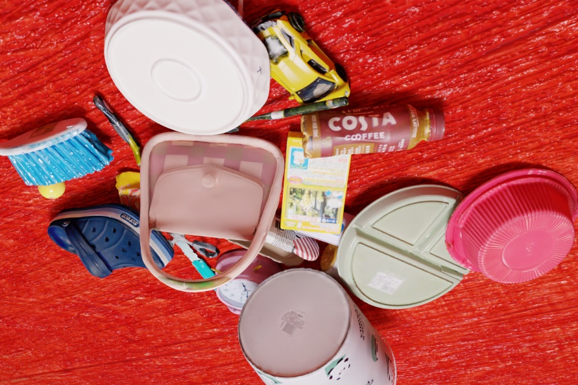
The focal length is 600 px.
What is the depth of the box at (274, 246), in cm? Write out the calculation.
Edges: (229, 239), (319, 254)
Actual span ≈ 14.0 cm
Span in pixels = √((319 − 229)² + (254 − 239)²) = 91 px
Distance from the camera = focal length × actual span / span in pixels = 600 × 14.0 / 91 = 92.3 cm
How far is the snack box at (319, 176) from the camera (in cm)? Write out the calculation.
Edges: (299, 132), (286, 229)
Actual span ≈ 13.6 cm
Span in pixels = √((299 − 286)² + (229 − 132)²) = 98 px
Distance from the camera = focal length × actual span / span in pixels = 600 × 13.6 / 98 = 83.3 cm
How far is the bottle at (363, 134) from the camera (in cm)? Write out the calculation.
Edges: (302, 135), (444, 123)
Actual span ≈ 17.9 cm
Span in pixels = √((444 − 302)² + (135 − 123)²) = 143 px
Distance from the camera = focal length × actual span / span in pixels = 600 × 17.9 / 143 = 75.1 cm
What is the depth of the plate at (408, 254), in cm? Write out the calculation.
Edges: (329, 271), (469, 271)
Actual span ≈ 21.2 cm
Span in pixels = 469 − 329 = 140 px
Distance from the camera = focal length × actual span / span in pixels = 600 × 21.2 / 140 = 90.9 cm
